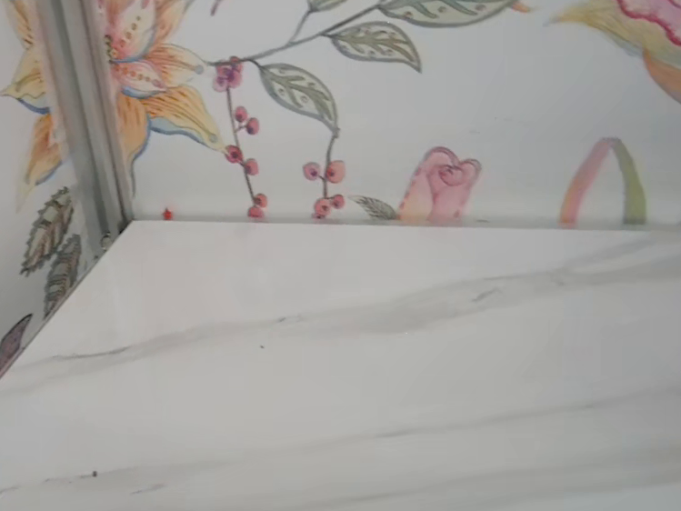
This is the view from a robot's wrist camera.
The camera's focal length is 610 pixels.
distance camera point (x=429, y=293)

Around 406 millimeters

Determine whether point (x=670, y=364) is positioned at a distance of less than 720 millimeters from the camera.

Yes

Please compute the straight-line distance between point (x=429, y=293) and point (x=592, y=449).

Around 129 millimeters

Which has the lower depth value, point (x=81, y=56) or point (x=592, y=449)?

Point (x=592, y=449)

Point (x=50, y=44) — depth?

Around 451 millimeters

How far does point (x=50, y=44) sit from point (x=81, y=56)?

Around 26 millimeters

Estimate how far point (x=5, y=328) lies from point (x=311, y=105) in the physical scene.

Around 288 millimeters

